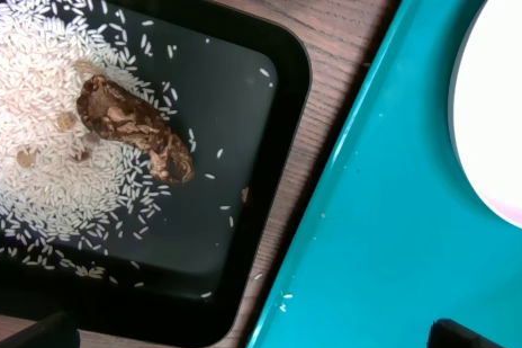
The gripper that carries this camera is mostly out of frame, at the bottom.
Estimate depth: the bump there could scatter rice at (x=6, y=124). Measure in centimetres. 20.3
Estimate the sideways and vertical offset of the black tray at (x=270, y=91) from the gripper's line of sight. Measure in centimetres. Count right and up as positive. (1.0, 3.7)
The bump there could scatter rice at (x=6, y=124), relative to the gripper: left side or right side? left
What's the distance to the black tray at (x=270, y=91) from the camera position? Measure in centimetres. 21.5
